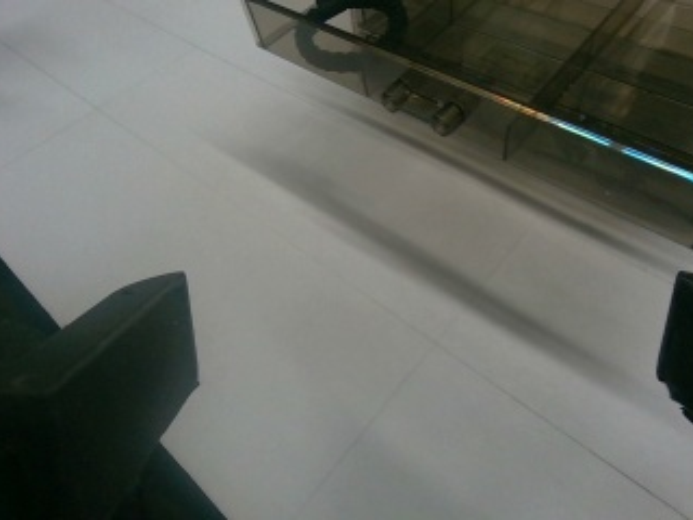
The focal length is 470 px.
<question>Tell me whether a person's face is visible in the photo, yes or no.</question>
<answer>No, there's no face visible.</answer>
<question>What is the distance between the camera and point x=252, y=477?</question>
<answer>Somewhere near 0.195 m.</answer>
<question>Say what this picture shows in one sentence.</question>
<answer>The picture shows a robot gripper's dark fingers over a pale surface, with a transparent, smoky-tinted container nearby.</answer>
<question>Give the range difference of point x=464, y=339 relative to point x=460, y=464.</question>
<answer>0.029 m more distance.</answer>
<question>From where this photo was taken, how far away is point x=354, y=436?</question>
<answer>Its depth is about 0.198 m.</answer>
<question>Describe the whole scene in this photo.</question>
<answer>A tinted, see-through container sits at the upper right on a pale surface marked with thin seam lines. A dark, ring-shaped object is visible at the container's left end, and soft shadows stretch across the surface. Dark gripper fingers come into view at the left and right edges.</answer>
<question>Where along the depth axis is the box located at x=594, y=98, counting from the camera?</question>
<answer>About 0.222 m.</answer>
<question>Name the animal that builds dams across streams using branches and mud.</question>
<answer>Beavers build dams across streams using branches and mud.</answer>
